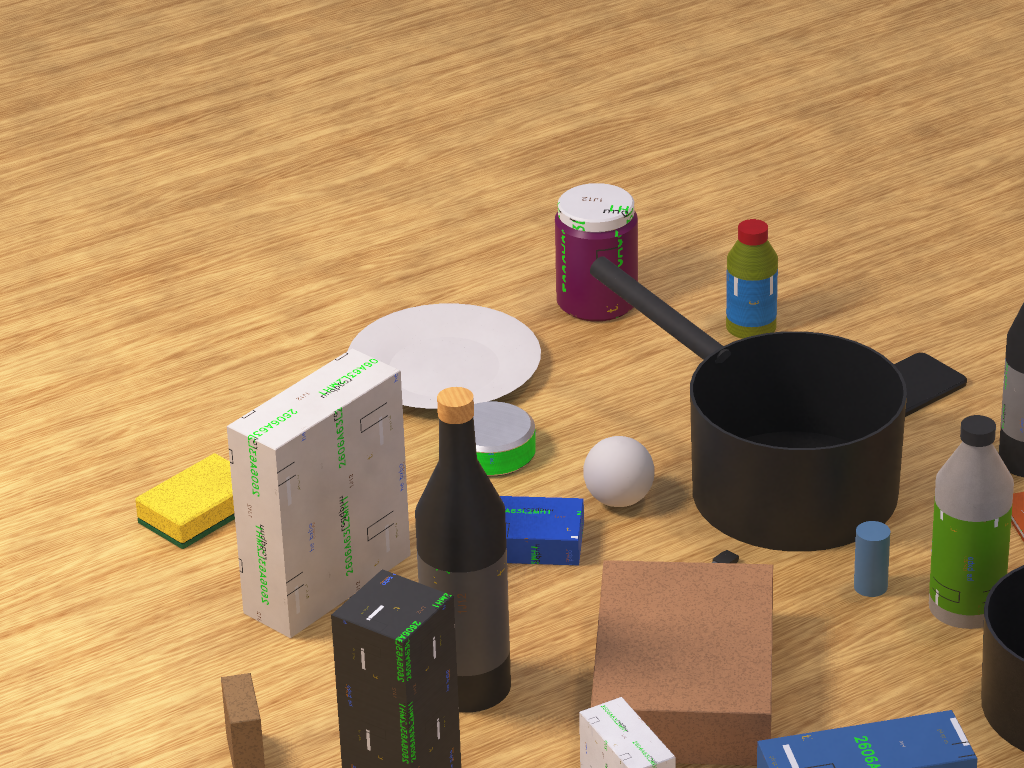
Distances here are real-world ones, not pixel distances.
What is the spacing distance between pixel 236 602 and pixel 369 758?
0.355 metres

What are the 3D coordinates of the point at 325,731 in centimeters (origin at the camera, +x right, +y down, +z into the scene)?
(-16.0, 29.7, 273.5)

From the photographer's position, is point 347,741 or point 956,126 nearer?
point 347,741

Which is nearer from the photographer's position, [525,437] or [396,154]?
[525,437]

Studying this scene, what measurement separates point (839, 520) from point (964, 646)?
182 mm

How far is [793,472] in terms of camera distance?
113.51 inches

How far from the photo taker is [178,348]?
10.669ft

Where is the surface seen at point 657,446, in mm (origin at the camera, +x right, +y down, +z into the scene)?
(140, 60, 3083)

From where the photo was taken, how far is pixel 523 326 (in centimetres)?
323.6

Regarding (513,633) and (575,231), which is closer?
(513,633)

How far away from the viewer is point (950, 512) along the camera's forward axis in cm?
277.3

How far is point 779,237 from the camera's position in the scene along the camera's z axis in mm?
3406

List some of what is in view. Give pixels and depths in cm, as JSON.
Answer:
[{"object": "cylinder", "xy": [871, 558], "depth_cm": 285.1}, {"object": "bottle", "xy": [751, 282], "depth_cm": 320.1}]

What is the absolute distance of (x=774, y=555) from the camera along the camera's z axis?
293.0 centimetres

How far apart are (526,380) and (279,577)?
1.443 feet

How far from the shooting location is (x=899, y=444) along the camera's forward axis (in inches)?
115.79

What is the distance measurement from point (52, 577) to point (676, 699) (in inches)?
24.52

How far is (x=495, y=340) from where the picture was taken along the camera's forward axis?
3234 millimetres
